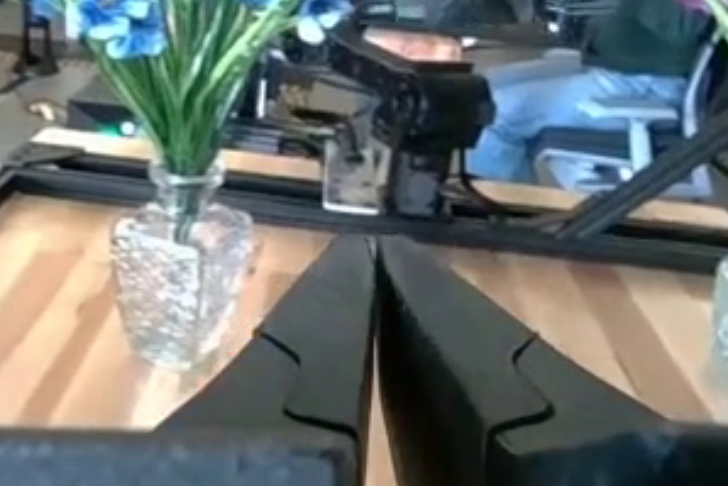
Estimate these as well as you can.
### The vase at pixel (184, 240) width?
8.1 cm.

